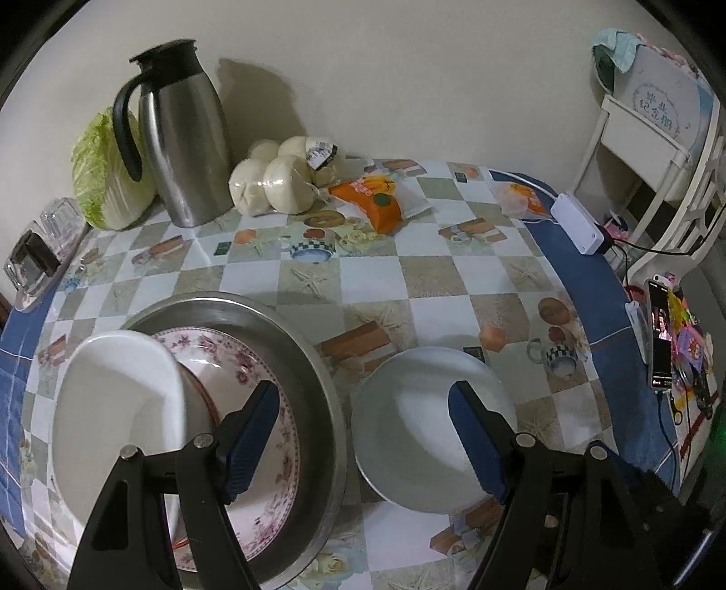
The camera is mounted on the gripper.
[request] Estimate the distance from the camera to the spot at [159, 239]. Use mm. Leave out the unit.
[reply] 325
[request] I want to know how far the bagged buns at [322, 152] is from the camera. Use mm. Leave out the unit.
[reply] 329
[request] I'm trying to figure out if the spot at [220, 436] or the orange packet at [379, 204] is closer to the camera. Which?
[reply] spot at [220, 436]
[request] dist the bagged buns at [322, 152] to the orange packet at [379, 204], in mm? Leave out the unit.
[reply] 115
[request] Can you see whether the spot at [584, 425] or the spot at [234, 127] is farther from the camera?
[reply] spot at [234, 127]
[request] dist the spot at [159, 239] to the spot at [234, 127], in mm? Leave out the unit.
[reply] 219
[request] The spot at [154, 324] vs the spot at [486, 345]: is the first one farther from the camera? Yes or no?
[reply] No
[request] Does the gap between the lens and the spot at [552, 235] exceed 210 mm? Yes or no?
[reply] Yes
